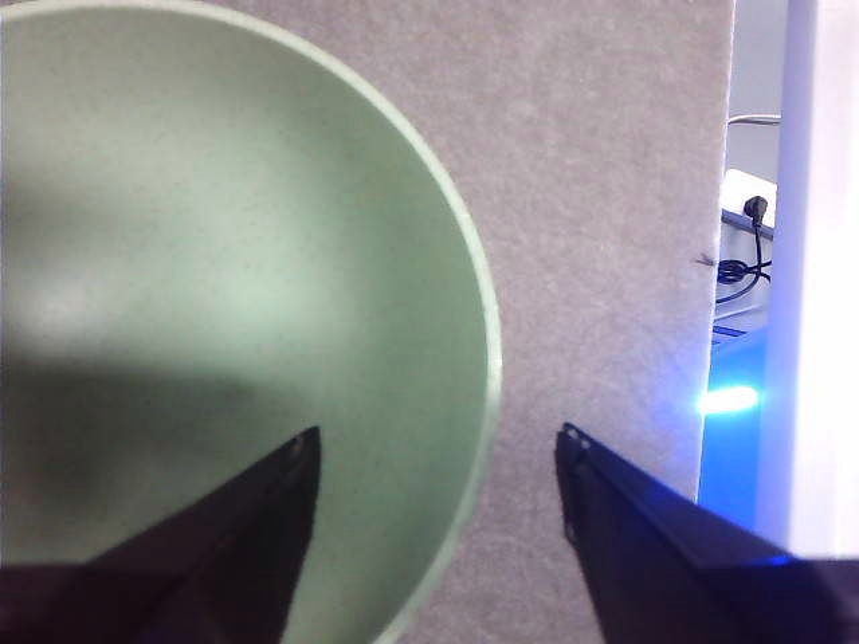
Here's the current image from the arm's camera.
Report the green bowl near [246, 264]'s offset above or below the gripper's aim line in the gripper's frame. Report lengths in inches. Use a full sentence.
In the end effector's frame, the green bowl near [246, 264]'s up/down displacement from the approach line is 0.8 inches up.
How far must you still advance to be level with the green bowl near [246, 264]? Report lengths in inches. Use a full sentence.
Along the tool axis, the green bowl near [246, 264] sits beyond the tool tip by 3.1 inches.
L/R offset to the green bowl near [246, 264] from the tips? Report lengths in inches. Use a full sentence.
The lateral shift required before the jaws line up with the green bowl near [246, 264] is 2.5 inches left.
